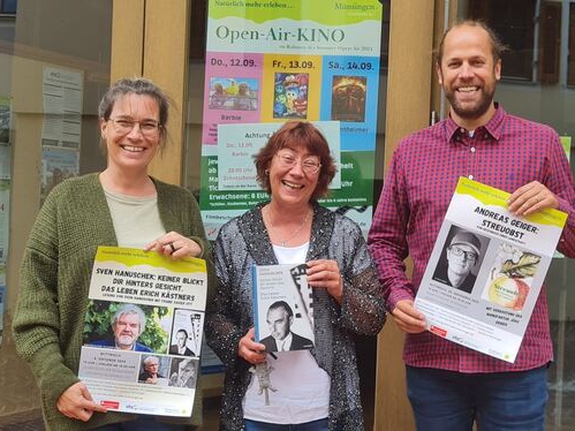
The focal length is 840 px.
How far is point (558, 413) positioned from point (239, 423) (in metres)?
2.23

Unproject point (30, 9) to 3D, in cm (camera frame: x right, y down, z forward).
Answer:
(-134, -107, 442)

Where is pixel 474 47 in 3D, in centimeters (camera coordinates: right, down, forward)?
(61, -54, 271)

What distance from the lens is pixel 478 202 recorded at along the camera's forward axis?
2.60 m

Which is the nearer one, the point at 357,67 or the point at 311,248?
the point at 311,248

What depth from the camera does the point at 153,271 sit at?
8.37 feet

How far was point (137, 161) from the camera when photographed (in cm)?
260

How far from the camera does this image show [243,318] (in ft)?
8.81

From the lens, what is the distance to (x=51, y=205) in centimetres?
257

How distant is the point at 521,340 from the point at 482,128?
695 millimetres

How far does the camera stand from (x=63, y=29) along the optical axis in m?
4.35

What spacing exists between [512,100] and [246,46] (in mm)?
1316

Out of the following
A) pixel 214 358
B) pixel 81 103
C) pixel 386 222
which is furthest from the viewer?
pixel 81 103

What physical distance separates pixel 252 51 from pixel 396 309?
1.73 meters

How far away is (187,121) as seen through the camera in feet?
13.1

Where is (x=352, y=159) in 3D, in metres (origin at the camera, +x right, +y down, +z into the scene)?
(0.30, -0.26, 3.85)

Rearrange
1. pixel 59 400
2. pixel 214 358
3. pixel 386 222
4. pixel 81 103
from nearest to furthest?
1. pixel 59 400
2. pixel 386 222
3. pixel 214 358
4. pixel 81 103

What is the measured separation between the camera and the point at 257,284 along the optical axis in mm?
2532

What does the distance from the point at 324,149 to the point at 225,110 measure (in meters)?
1.33

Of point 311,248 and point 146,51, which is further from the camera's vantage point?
point 146,51

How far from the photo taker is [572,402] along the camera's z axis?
4278 millimetres

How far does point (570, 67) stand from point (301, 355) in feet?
7.74
